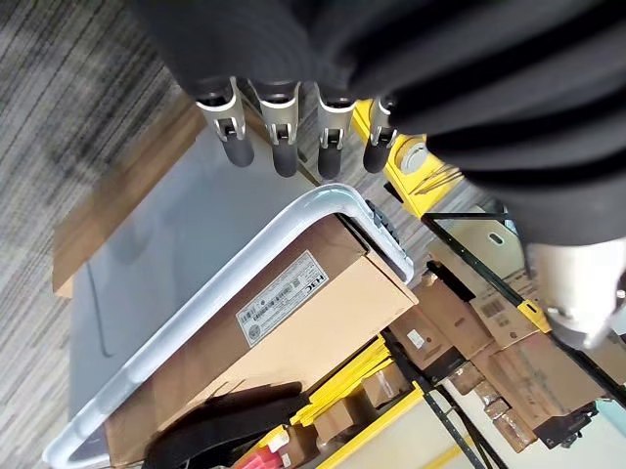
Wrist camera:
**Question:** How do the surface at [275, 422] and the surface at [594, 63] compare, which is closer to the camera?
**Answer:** The surface at [594, 63].

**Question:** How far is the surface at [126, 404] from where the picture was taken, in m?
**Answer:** 0.412 m.

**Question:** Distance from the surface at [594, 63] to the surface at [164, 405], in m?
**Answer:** 0.467 m.

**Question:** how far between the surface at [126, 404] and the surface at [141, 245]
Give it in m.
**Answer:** 0.234 m.

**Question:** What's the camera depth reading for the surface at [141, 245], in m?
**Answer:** 0.495 m.

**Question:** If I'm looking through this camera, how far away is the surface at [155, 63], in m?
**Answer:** 0.558 m.

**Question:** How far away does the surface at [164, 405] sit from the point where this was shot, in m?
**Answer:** 0.382 m.

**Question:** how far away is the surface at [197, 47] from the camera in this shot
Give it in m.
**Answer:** 0.064 m.

